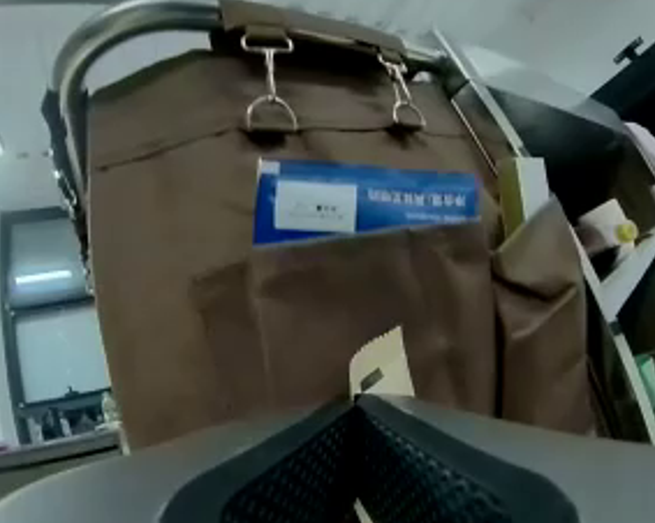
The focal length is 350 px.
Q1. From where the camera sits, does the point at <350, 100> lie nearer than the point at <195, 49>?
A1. No.

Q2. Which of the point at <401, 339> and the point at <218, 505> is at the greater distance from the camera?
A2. The point at <401, 339>.

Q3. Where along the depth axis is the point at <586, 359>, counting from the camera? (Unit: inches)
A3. 8.9 inches from the camera.

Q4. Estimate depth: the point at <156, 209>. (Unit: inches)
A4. The point at <156, 209> sits about 6.5 inches away.

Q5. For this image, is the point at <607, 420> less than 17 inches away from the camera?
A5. Yes.

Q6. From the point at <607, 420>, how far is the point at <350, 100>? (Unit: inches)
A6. The distance is about 12.3 inches.

